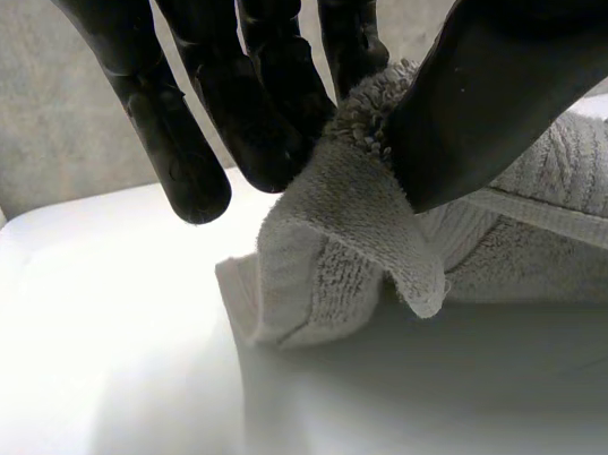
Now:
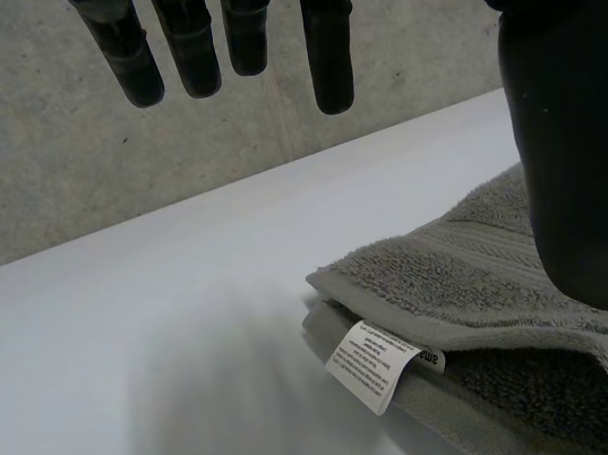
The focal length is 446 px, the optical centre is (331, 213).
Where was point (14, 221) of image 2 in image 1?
[144, 154]
